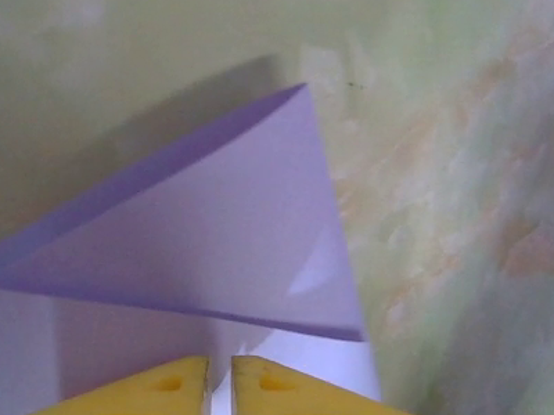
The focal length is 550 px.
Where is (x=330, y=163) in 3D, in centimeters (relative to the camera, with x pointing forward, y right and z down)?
(11.8, 1.1, -0.9)

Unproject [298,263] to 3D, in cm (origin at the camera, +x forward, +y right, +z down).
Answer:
(10.4, 0.4, 1.0)

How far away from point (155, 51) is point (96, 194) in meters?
0.03

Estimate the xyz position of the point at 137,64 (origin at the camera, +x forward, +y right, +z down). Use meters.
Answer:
(0.083, -0.022, -0.023)

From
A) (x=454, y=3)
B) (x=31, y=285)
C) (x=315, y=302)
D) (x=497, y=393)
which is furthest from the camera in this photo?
(x=497, y=393)

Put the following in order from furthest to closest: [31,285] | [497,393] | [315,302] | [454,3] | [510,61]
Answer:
[497,393] > [510,61] > [454,3] > [315,302] > [31,285]

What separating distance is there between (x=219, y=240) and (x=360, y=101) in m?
0.05

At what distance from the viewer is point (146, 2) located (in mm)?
82

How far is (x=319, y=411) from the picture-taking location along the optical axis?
73 millimetres

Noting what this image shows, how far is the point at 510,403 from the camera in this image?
208mm

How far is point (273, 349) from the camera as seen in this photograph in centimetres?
10.4

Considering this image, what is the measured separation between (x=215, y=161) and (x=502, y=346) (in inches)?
5.76

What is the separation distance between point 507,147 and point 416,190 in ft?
0.15

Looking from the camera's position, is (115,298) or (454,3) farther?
(454,3)

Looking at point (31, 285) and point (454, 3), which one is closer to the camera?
point (31, 285)

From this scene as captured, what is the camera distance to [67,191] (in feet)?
0.26

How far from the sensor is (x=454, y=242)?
16.1 cm

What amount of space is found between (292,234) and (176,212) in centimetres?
2.5

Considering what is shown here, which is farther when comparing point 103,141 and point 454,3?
point 454,3

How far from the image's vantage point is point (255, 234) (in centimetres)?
9.5

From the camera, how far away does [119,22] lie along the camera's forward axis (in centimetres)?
8.0

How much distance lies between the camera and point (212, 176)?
3.51 inches

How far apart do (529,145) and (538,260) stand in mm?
45
